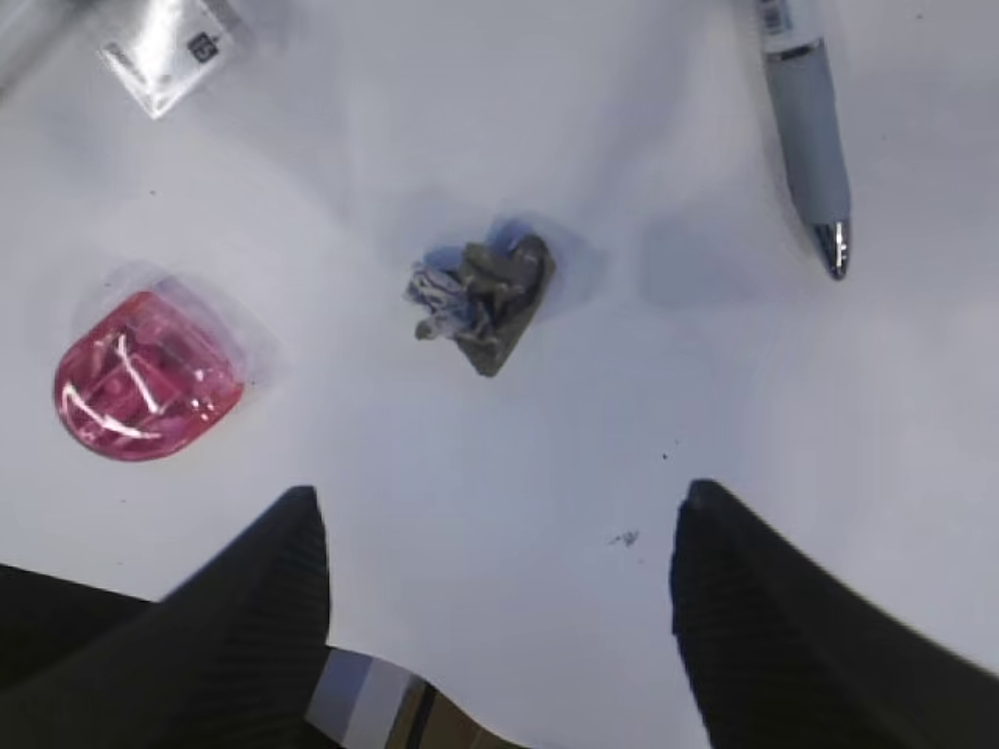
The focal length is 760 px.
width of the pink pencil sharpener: 42 mm
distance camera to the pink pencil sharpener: 187 mm
